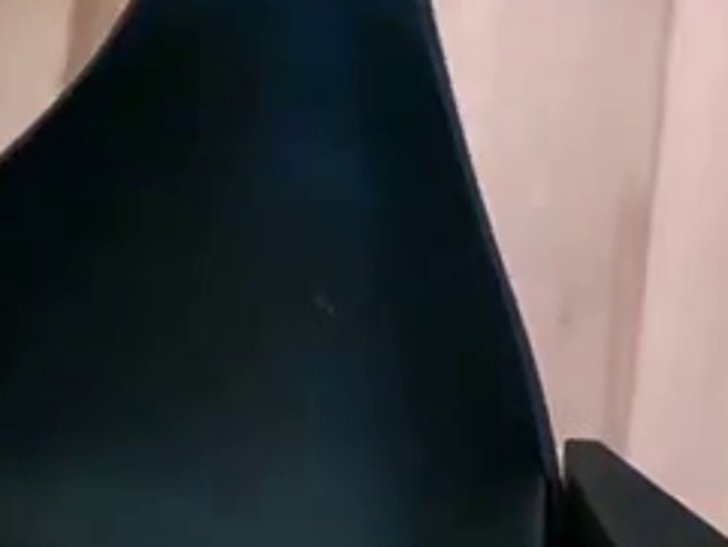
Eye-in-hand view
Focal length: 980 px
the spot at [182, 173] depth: 11 centimeters
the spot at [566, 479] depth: 9 centimeters
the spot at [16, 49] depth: 23 centimeters
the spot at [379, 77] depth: 11 centimeters
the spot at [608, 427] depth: 22 centimeters
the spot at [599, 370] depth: 23 centimeters
